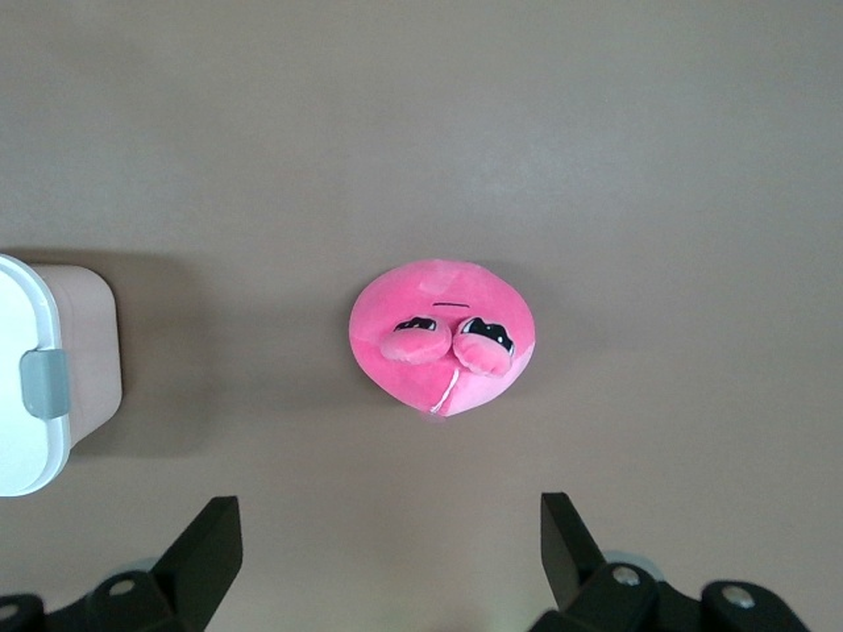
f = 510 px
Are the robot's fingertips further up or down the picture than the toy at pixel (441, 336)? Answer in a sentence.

In the picture, the robot's fingertips appear further down.

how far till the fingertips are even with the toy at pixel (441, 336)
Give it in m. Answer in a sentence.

Projected onto the approach axis, the distance from the fingertips to the toy at pixel (441, 336) comes to 0.265m.

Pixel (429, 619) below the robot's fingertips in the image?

Yes.

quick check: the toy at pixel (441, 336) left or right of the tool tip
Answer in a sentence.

The lateral correction needed for the toy at pixel (441, 336) is to the right.

